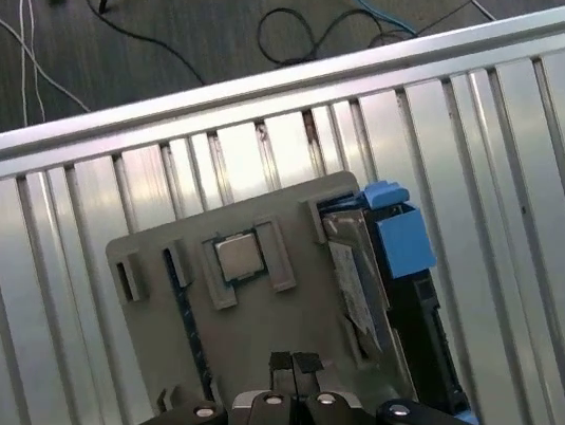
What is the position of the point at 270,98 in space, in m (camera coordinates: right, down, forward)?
(-0.010, -0.096, 0.353)

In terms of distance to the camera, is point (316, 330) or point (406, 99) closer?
point (316, 330)

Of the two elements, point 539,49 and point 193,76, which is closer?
point 539,49

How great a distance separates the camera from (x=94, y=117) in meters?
0.333

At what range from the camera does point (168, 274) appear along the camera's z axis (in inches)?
11.96

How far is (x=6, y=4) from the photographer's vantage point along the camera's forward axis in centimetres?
115.0

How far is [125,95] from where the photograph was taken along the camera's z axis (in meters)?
1.166

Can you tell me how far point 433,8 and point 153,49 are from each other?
819 mm

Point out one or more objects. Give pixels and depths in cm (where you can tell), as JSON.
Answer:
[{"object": "grey tray", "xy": [147, 333], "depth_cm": 32.6}, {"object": "disk", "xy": [353, 270]}]

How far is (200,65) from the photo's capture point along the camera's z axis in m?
1.180

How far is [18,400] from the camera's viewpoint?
1.074 feet

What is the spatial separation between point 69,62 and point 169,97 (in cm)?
102.2

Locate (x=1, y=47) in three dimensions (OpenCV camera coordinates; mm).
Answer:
(-800, -471, 1148)

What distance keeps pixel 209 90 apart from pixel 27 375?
27.4 centimetres

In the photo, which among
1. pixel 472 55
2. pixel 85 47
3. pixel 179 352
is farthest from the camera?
pixel 85 47

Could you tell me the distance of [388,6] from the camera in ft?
3.995

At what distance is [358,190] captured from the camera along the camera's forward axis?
339 millimetres

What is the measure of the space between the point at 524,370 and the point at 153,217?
0.330m
